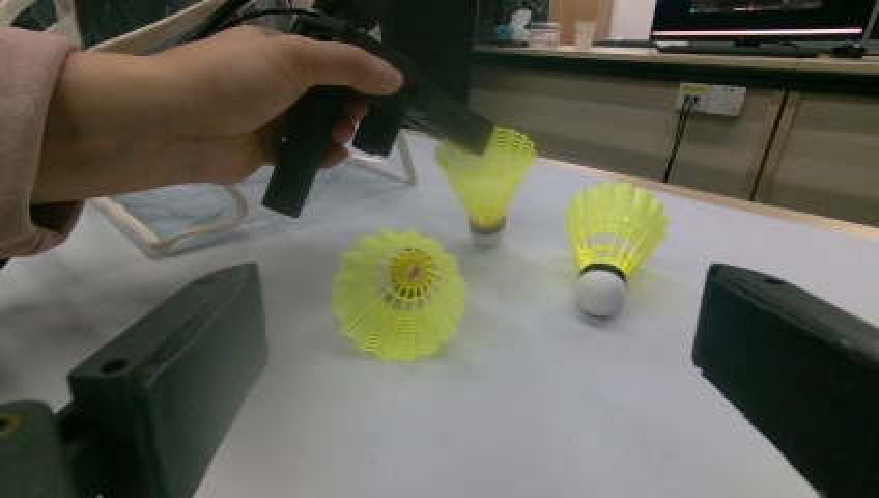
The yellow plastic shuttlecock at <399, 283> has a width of 6.4cm.
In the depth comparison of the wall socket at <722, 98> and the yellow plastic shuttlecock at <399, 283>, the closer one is the yellow plastic shuttlecock.
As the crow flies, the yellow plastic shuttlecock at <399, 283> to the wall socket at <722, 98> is 148.3cm.
